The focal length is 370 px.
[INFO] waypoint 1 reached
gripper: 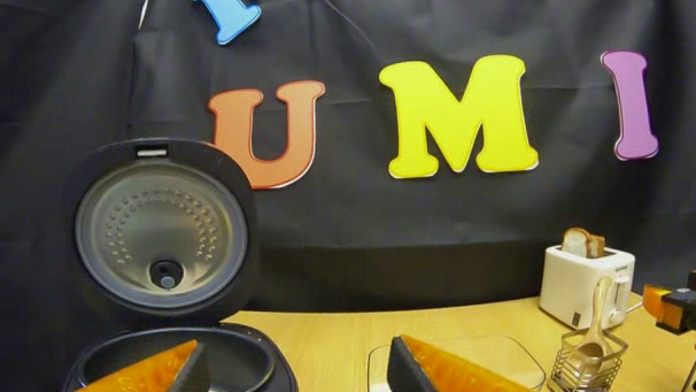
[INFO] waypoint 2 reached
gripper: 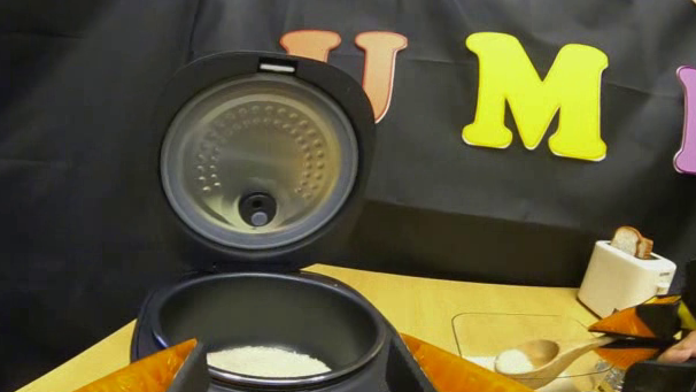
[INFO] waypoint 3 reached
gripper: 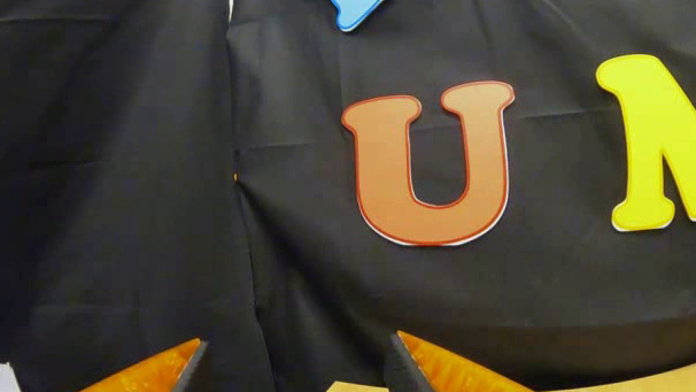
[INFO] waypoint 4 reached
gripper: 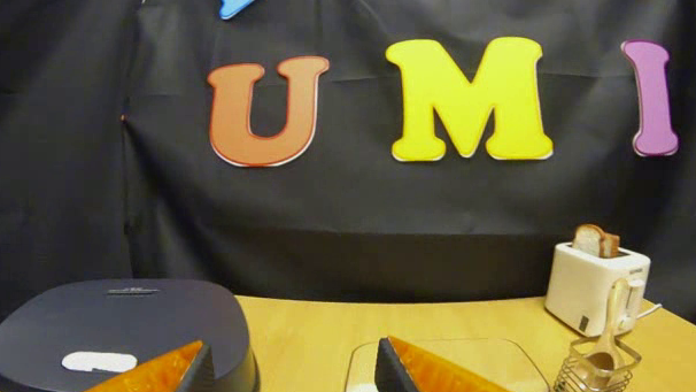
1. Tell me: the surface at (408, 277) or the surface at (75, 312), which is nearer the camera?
Going with the surface at (75, 312).
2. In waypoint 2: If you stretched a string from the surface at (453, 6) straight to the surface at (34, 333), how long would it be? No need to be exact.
My estimate is 136 centimetres.
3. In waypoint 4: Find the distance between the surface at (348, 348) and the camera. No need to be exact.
Roughly 54 centimetres from the viewpoint.
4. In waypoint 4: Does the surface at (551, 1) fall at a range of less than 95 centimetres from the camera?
Yes
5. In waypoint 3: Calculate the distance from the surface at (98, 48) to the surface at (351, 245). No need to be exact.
Approximately 69 centimetres.
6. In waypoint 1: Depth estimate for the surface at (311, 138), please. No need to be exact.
82 centimetres, roughly.
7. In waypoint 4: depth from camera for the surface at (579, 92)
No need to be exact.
About 62 centimetres from the camera.
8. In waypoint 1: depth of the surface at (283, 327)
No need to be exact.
Depth: 72 centimetres.
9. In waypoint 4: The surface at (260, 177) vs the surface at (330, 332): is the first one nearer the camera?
No
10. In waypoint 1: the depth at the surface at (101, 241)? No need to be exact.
Approximately 33 centimetres.
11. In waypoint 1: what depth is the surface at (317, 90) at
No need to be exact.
About 82 centimetres from the camera.
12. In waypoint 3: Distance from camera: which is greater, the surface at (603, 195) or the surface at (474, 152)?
The farther one is the surface at (474, 152).
